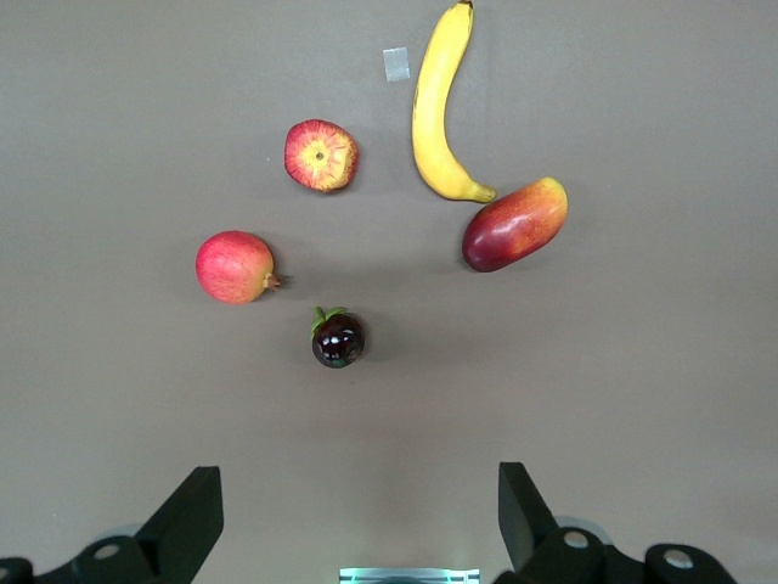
Would the apple be to the left of the fingers in this picture? Return a boolean.
Answer: true
Moving the oblong red-and-yellow fruit near [514, 225] toward the apple: is that a move to the left or to the right in this view?
Answer: left
gripper right or left of the dark round fruit near [337, 340]?
Answer: right
